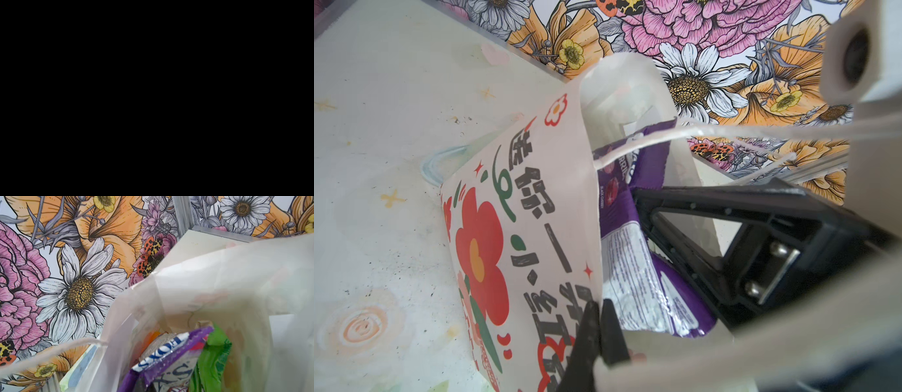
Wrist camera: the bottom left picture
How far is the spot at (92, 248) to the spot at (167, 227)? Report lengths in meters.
About 0.292 m.

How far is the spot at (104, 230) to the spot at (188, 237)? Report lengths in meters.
About 0.298 m.

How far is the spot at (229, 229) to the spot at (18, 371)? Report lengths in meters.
About 0.788 m.

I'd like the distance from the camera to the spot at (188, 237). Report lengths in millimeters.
The spot at (188, 237) sits about 538 mm away.

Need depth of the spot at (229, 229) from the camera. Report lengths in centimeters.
About 50.0 cm.

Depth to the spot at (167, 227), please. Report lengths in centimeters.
I'd say 54.6 cm.

